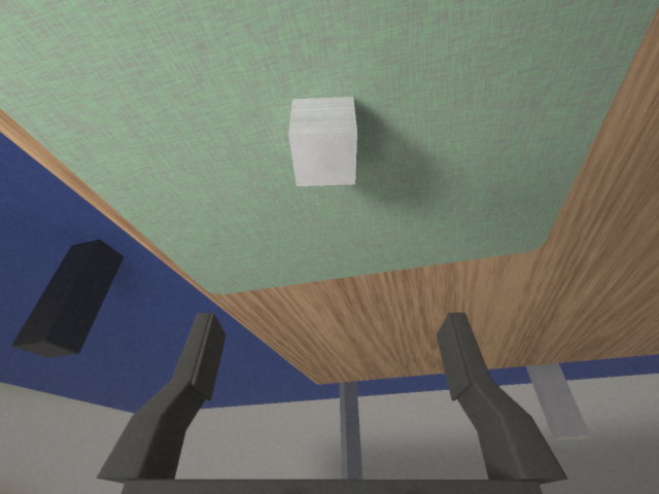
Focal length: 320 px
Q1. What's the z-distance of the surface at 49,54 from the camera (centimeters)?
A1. Roughly 19.1 cm.

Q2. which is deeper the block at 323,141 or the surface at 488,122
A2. I'd go with the surface at 488,122.

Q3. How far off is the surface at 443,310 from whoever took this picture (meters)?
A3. The surface at 443,310 sits about 0.477 m away.

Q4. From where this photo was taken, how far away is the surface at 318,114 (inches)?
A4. Roughly 7.9 in.

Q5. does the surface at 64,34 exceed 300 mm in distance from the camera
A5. no

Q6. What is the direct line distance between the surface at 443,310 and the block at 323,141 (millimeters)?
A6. Best guess: 368 mm.

